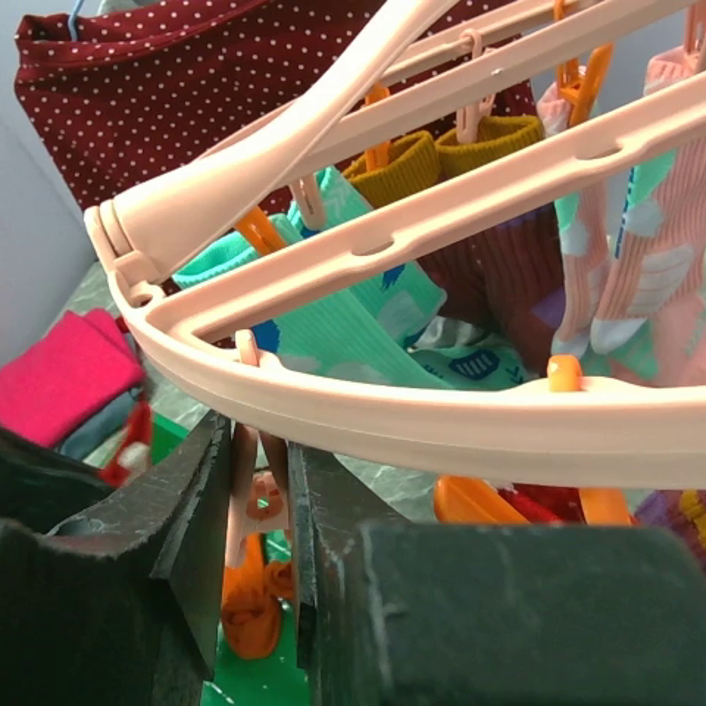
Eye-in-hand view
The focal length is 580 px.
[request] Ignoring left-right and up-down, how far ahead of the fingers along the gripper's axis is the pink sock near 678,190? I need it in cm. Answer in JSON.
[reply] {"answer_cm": 22.5}
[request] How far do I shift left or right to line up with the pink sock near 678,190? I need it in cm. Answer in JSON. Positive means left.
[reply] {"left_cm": -25.1}
